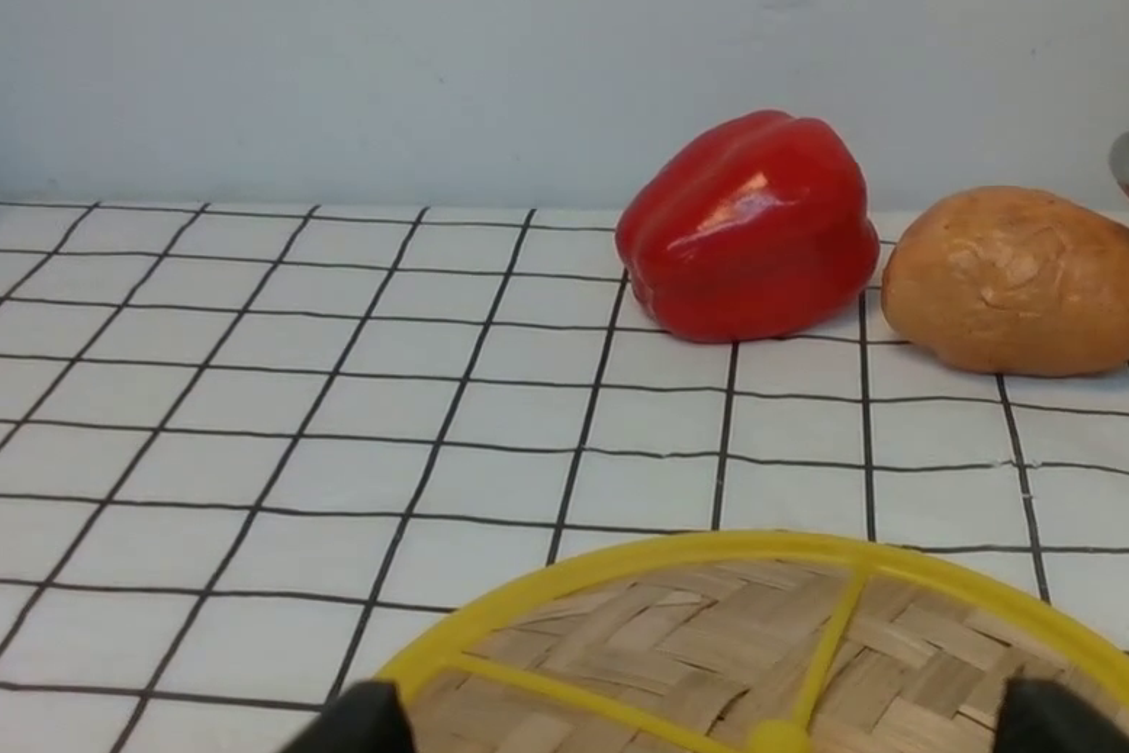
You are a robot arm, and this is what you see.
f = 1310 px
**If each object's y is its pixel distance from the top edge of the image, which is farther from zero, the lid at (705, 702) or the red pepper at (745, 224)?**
the lid

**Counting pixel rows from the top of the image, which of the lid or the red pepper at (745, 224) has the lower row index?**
the red pepper

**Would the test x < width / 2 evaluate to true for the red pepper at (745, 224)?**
no

